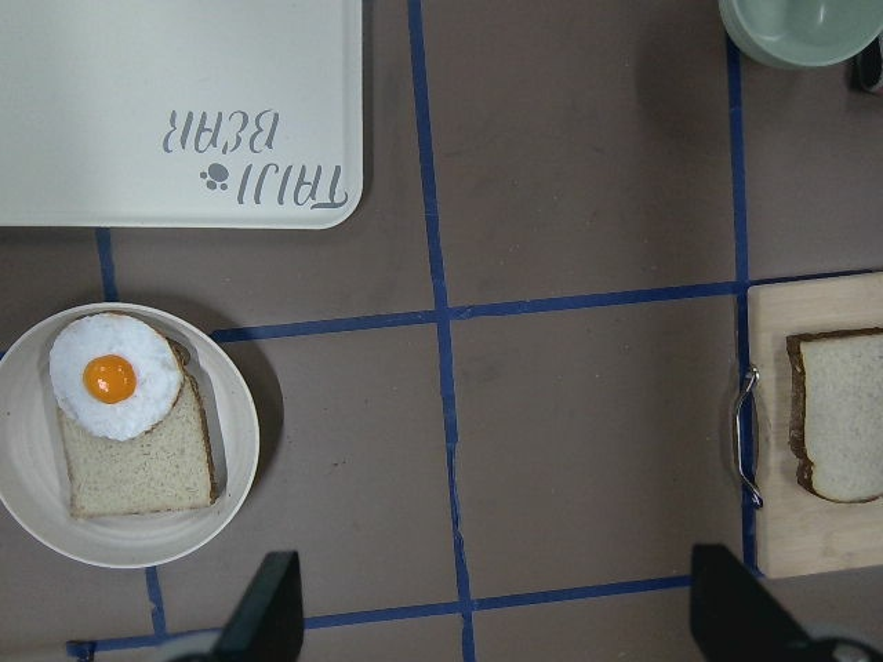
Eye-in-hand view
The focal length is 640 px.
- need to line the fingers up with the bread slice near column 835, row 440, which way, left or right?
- For the bread slice near column 835, row 440, it's right.
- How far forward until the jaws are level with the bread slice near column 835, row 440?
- Roughly 32.7 cm.
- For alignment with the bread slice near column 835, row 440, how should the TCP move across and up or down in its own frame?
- It's 28.7 cm to the right and 6.3 cm down in the gripper's frame.
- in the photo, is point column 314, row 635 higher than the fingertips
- No.
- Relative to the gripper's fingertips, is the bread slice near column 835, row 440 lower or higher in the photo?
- The bread slice near column 835, row 440 is higher in the photo.
